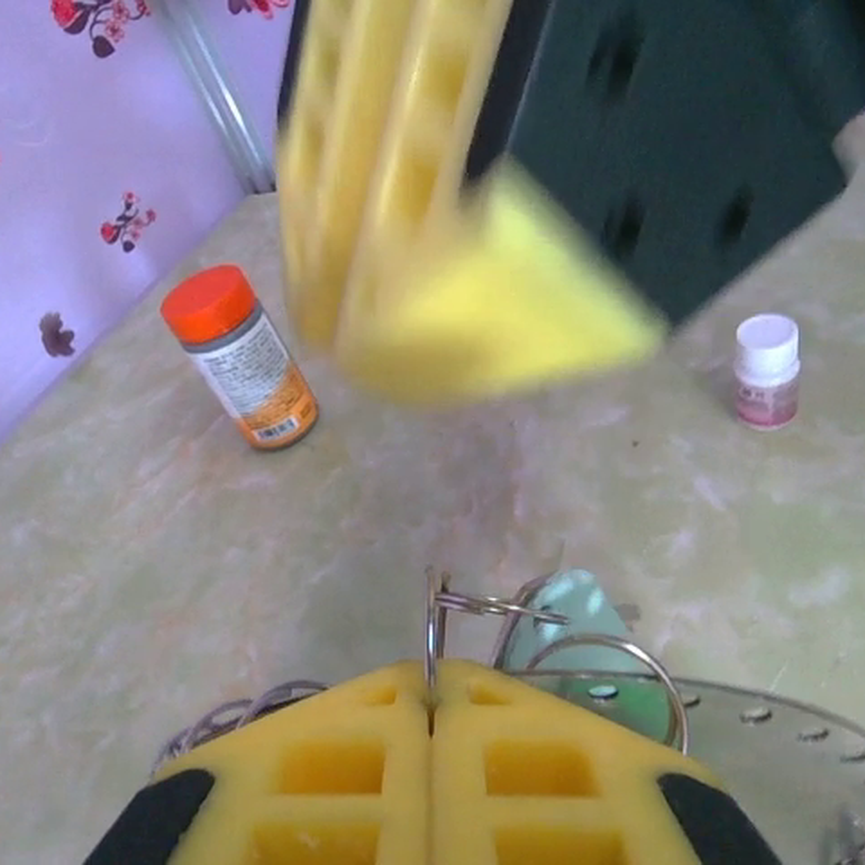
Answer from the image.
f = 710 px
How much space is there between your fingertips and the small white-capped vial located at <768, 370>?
10.9 in
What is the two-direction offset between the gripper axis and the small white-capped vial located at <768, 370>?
5.9 in right, then 2.3 in down
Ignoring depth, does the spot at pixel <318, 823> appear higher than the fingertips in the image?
no
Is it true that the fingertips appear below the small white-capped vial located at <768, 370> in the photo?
yes
